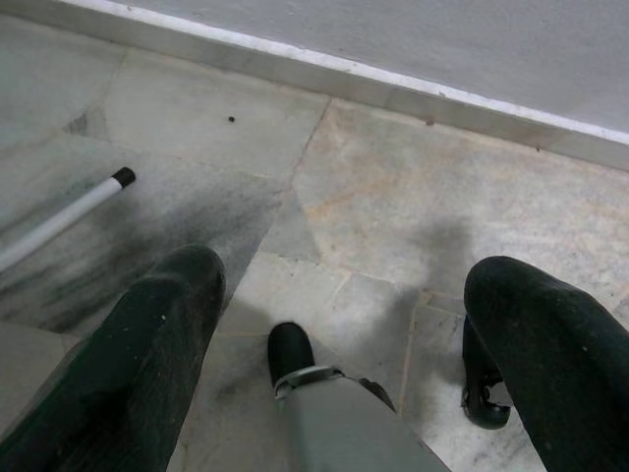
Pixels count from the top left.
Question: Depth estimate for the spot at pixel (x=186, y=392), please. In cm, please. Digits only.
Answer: 7.8

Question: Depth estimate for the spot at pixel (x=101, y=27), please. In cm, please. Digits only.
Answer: 64.9

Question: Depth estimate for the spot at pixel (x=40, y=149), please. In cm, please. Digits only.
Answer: 66.0

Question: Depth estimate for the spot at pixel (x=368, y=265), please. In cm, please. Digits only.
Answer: 65.9

